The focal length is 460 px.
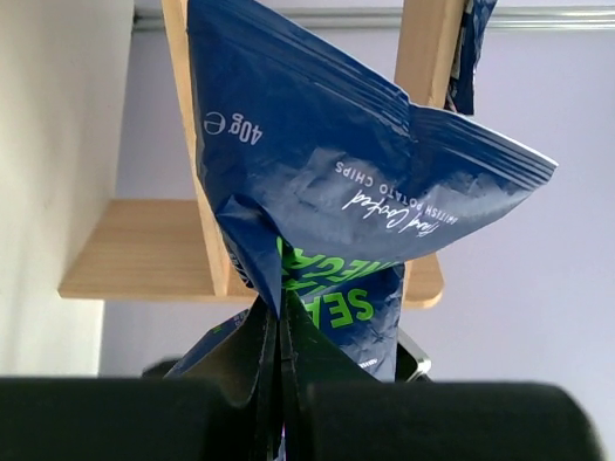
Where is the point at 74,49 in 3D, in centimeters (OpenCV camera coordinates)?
(-30.3, -23.5, 58.3)

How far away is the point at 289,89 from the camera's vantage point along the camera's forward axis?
4.53 inches

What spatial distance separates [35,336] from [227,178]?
508mm

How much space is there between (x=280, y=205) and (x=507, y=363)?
0.718 metres

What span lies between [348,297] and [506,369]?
2.164 feet

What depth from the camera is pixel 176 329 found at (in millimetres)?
752

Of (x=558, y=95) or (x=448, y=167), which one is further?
(x=558, y=95)

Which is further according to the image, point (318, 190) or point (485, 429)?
point (318, 190)

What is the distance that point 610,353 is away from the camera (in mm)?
721

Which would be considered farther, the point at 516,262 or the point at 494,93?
the point at 494,93

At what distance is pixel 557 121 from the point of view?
0.796 meters

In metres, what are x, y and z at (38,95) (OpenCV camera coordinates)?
(-0.306, -0.154, 0.506)

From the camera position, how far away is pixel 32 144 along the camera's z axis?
1.627 ft

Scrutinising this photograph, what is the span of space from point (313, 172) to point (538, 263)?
0.737 metres

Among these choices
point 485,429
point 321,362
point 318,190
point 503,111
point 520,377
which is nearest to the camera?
point 485,429

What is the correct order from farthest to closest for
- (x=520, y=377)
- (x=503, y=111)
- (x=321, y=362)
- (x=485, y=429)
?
(x=503, y=111)
(x=520, y=377)
(x=321, y=362)
(x=485, y=429)

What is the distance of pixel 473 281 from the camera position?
74.5cm

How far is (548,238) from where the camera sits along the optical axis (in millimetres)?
758

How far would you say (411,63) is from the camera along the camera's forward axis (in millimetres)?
446

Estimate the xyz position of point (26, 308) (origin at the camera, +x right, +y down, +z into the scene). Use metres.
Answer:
(-0.313, 0.086, 0.487)

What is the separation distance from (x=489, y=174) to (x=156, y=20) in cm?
80.4

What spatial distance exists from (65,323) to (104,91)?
0.343 meters

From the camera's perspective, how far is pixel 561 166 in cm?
78.1
